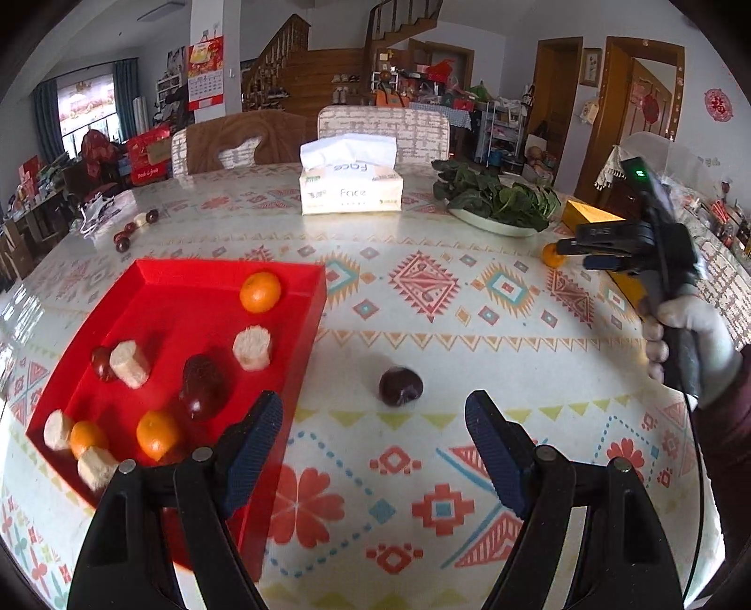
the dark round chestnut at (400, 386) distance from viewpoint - 17.7 centimeters
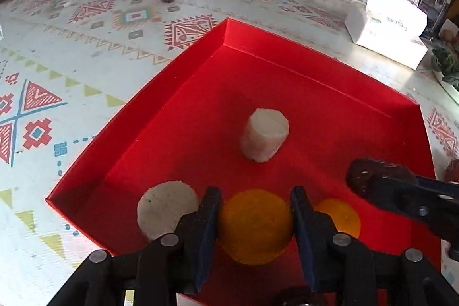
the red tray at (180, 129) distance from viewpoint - 17.8 centimeters
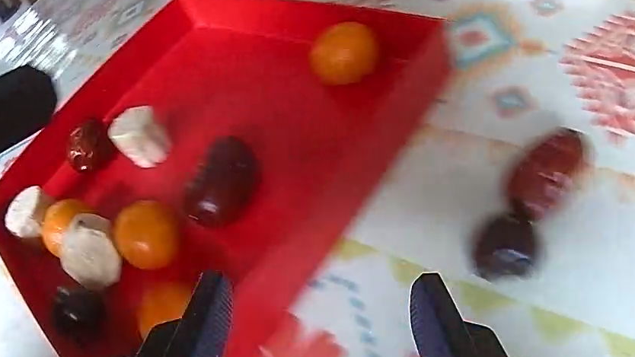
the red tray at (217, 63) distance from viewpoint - 32.5 centimeters
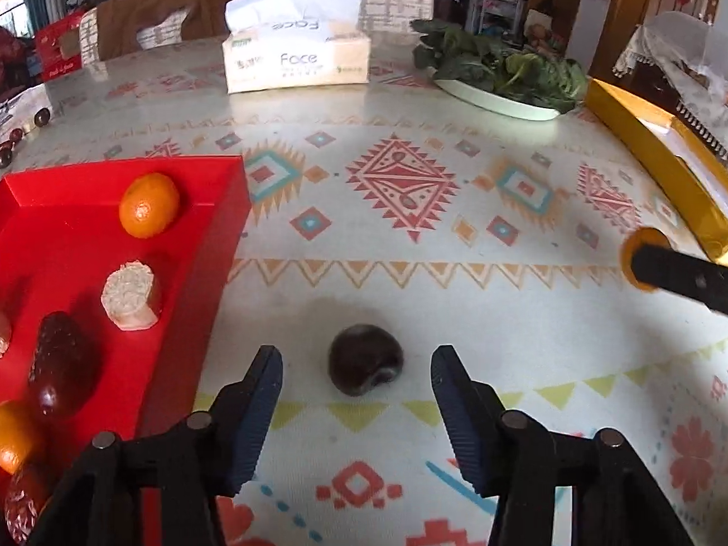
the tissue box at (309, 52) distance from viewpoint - 27.3 centimeters
